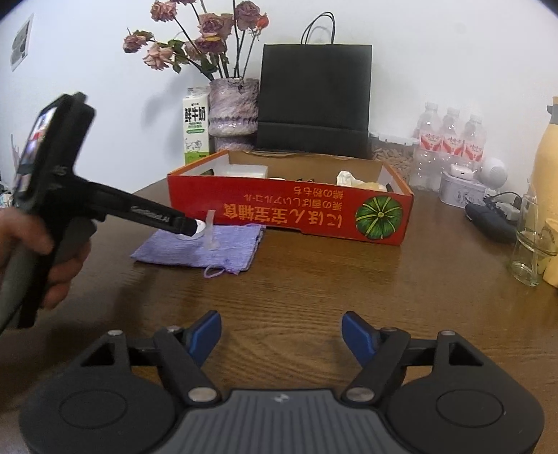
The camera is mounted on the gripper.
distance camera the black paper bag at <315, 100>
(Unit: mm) 529
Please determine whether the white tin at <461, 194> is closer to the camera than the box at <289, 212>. nope
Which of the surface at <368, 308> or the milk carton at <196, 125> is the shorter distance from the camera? surface at <368, 308>
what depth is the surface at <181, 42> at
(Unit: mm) 523
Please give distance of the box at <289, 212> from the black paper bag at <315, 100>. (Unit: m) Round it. 0.33
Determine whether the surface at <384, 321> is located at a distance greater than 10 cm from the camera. yep
